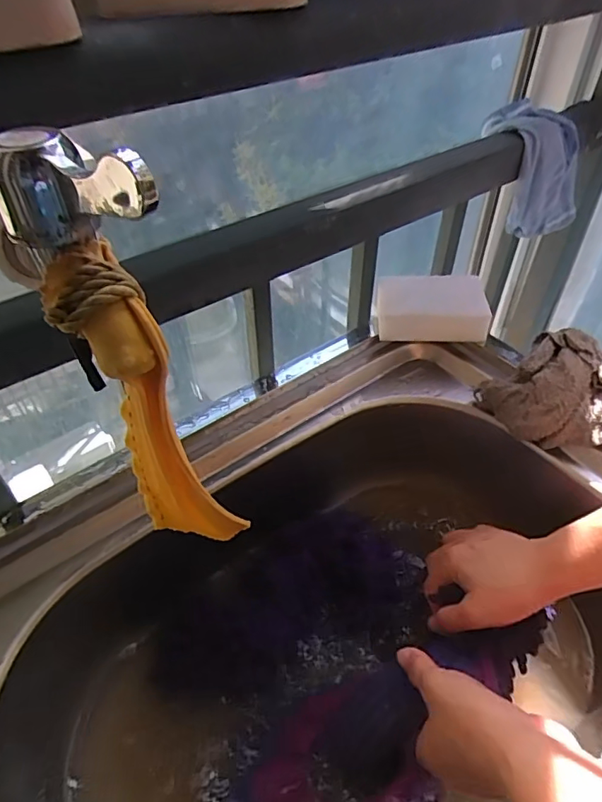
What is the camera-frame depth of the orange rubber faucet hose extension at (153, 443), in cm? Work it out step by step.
Edges: (66, 249), (219, 540)
True size across the view ≈ 13.3 cm
Apparent size = √((219 − 66)² + (540 − 249)²) = 329 px
Focal length ≈ 530 px
Distance from the camera = focal length × true size / apparent size = 530 × 13.3 / 329 = 21.4 cm
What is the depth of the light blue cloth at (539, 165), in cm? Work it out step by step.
Edges: (528, 100), (528, 238)
True size across the view ≈ 15.8 cm
Apparent size = 238 − 100 = 138 px
Distance from the camera = focal length × true size / apparent size = 530 × 15.8 / 138 = 60.7 cm
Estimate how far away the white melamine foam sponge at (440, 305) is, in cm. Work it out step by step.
Edges: (374, 307), (491, 310)
True size across the view ≈ 11.5 cm
Apparent size = √((491 − 374)² + (310 − 307)²) = 117 px
Distance from the camera = focal length × true size / apparent size = 530 × 11.5 / 117 = 52.1 cm
